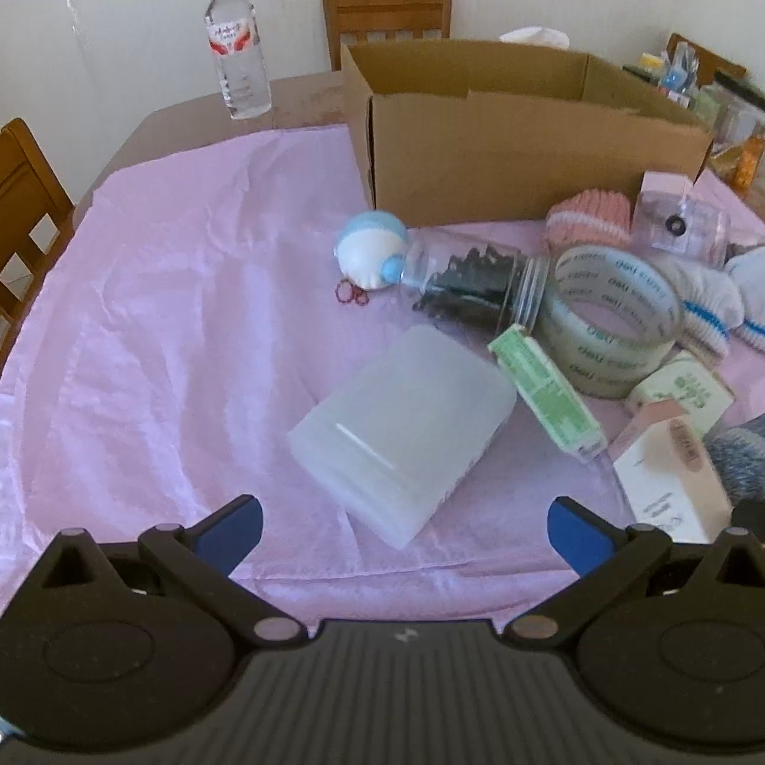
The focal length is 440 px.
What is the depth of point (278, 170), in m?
0.36
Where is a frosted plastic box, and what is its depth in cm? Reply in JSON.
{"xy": [404, 429], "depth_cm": 18.0}
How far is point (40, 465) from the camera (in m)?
0.20
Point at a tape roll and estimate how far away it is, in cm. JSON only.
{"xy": [611, 318], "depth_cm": 26.4}
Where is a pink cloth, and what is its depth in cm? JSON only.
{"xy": [175, 306], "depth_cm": 26.4}
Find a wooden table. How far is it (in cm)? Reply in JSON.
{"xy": [175, 118], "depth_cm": 51.3}
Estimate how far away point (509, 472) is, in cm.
20.5
